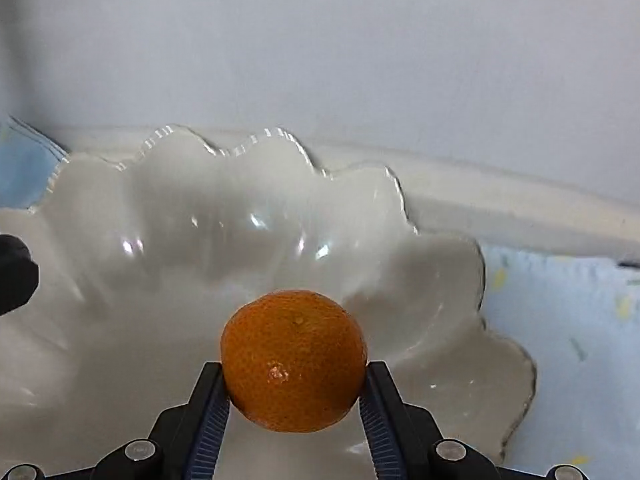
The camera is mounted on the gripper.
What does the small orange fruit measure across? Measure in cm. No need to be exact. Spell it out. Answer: Four centimetres.
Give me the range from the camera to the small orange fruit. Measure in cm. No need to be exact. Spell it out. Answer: Eleven centimetres.
